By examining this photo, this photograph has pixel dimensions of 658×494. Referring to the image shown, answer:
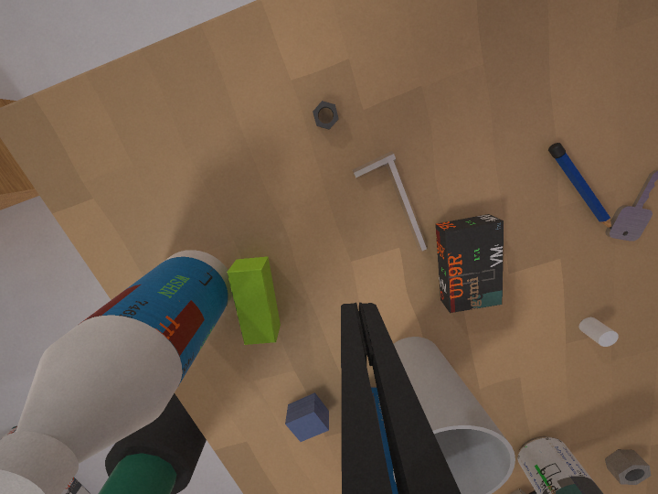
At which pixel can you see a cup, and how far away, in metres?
(457,410), 0.186 metres

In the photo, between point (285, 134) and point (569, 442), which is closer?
point (285, 134)

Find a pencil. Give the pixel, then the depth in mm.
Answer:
(579, 183), 215 mm

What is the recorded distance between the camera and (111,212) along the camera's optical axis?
0.228m

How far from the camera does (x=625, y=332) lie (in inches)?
10.68

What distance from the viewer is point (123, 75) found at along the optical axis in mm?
196

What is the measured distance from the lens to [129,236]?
23.5 cm

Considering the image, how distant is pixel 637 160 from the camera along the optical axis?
21.7cm

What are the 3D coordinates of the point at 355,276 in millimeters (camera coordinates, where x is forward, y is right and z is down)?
(249, 23, 26)

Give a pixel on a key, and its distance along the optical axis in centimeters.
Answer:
(632,215), 22.8 centimeters

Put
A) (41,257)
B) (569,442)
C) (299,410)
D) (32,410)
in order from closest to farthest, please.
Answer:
(32,410) < (299,410) < (569,442) < (41,257)

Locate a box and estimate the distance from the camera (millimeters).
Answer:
(471, 263), 221 millimeters

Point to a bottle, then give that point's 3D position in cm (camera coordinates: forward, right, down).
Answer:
[113, 371], at (13.0, -9.7, 5.6)

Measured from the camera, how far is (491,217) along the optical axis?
0.729 ft

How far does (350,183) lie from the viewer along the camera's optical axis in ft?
0.727

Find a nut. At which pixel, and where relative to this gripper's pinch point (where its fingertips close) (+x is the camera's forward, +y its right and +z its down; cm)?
(322,106), offset (10.1, -1.4, -11.5)

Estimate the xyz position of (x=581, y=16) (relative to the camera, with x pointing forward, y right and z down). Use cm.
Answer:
(18.6, 16.3, -14.9)

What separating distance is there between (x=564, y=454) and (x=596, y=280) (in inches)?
7.45

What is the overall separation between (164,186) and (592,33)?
31.5 centimetres

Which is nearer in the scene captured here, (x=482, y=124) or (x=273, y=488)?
(x=482, y=124)

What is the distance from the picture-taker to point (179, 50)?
19.1 centimetres

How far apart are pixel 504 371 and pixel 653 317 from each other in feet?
0.460

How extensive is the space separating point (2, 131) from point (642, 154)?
18.50 inches
